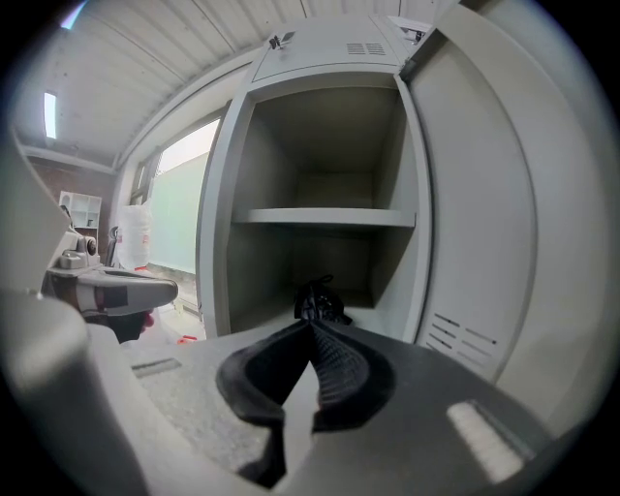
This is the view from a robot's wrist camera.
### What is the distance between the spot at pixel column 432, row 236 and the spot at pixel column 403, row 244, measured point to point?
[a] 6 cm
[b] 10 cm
b

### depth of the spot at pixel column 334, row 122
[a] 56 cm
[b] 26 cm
b

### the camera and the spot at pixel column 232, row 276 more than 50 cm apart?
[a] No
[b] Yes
a

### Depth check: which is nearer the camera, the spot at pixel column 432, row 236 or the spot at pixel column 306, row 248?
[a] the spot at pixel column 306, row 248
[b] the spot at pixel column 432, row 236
b

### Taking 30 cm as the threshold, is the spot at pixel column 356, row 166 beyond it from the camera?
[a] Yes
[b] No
a

